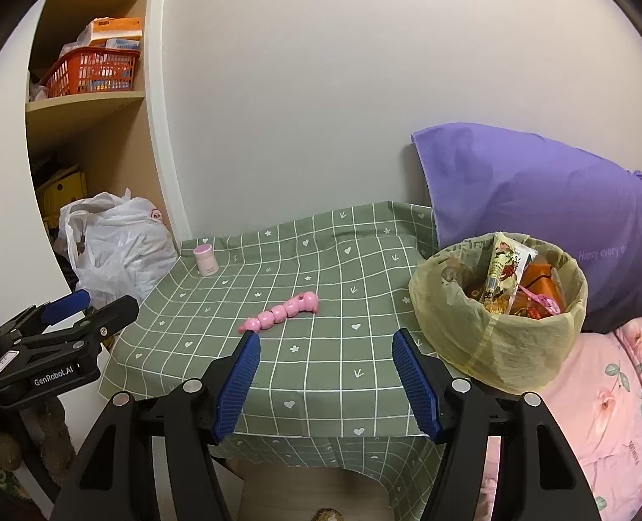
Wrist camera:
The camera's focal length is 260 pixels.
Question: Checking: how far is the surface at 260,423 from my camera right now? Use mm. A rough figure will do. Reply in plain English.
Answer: Judging by eye, the surface at 260,423 is 321 millimetres from the camera.

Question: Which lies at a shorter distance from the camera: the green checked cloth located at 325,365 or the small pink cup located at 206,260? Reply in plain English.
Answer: Comparing how far the green checked cloth located at 325,365 and the small pink cup located at 206,260 are from the camera, the nearer is the green checked cloth.

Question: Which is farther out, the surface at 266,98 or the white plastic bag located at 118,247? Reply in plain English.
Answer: Between the white plastic bag located at 118,247 and the surface at 266,98, the one that lies farther from the camera is the surface at 266,98.

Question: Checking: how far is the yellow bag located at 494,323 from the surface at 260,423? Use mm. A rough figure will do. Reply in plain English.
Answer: From the yellow bag located at 494,323 to the surface at 260,423 it is 338 millimetres.

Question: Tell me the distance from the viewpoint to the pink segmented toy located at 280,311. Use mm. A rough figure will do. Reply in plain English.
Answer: From the lens, the pink segmented toy located at 280,311 is about 425 millimetres away.

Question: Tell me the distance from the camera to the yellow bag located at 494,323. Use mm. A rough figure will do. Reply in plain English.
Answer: From the lens, the yellow bag located at 494,323 is about 232 millimetres away.

